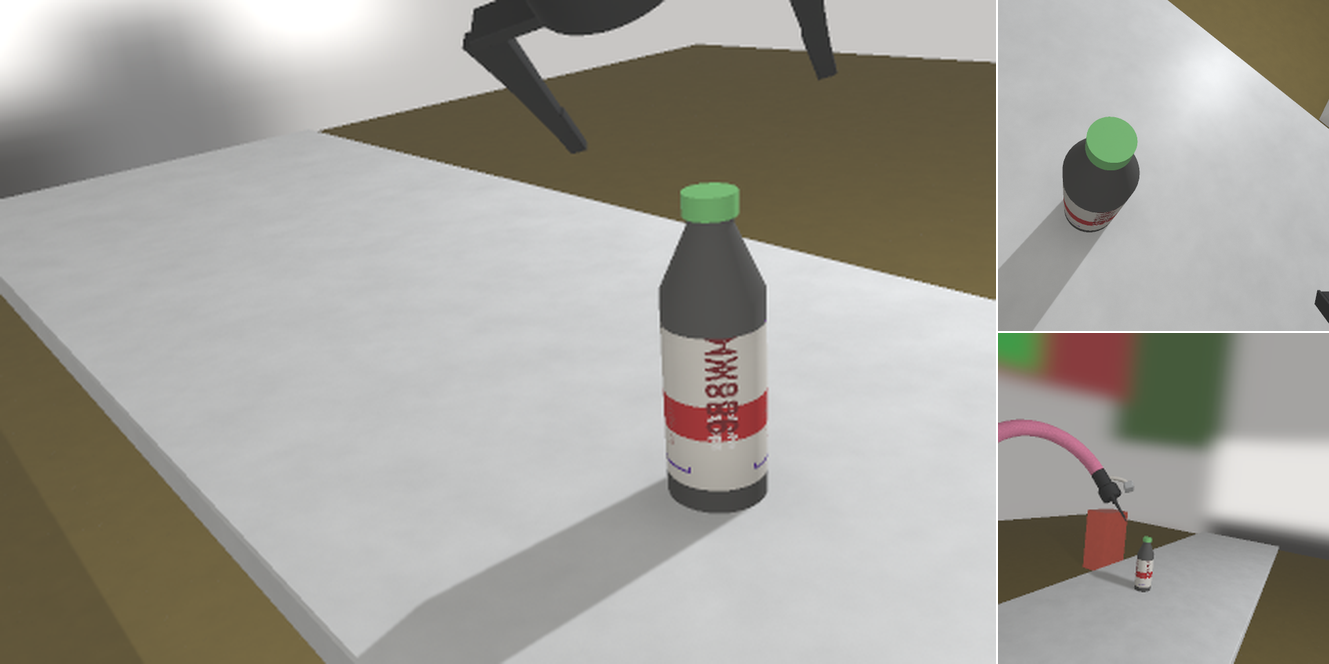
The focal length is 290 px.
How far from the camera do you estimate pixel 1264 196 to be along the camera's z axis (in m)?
0.408

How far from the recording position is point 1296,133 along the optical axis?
469 mm

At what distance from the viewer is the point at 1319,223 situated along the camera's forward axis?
0.419 m

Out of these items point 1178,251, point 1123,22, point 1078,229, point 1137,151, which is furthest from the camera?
point 1123,22

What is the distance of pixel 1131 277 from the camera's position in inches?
12.47

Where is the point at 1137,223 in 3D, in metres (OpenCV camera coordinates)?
(-0.031, 0.068, 0.340)

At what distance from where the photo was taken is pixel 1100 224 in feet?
0.916

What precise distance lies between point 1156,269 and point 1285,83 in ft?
4.690

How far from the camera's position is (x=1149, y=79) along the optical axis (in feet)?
1.376

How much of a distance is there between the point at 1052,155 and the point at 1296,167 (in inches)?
13.77

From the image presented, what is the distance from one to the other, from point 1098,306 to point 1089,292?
0.056 ft

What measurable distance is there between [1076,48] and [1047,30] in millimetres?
46

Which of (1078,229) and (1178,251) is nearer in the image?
(1078,229)

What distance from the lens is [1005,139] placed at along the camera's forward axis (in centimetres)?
32.8

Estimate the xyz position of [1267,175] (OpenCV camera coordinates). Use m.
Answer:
(0.151, 0.015, 0.422)

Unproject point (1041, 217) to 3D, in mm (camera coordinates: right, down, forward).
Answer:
(-132, 56, 311)

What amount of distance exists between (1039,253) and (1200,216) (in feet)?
0.625

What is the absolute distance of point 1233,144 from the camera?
16.69 inches

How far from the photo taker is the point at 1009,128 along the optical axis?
0.334 meters

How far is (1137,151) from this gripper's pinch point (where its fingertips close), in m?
0.289

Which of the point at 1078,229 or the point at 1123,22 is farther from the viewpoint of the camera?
the point at 1123,22

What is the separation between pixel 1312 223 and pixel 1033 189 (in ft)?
1.230

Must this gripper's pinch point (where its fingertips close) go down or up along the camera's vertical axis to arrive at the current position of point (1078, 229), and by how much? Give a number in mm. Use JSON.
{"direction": "down", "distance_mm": 29}

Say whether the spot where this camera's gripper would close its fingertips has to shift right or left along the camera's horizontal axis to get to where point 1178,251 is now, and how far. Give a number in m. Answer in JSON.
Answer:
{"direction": "right", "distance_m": 0.022}

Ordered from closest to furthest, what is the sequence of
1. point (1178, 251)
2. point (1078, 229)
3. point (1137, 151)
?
point (1078, 229) < point (1178, 251) < point (1137, 151)

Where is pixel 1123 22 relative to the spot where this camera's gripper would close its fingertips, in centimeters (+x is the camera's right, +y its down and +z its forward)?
(-5.7, -25.9, 35.1)
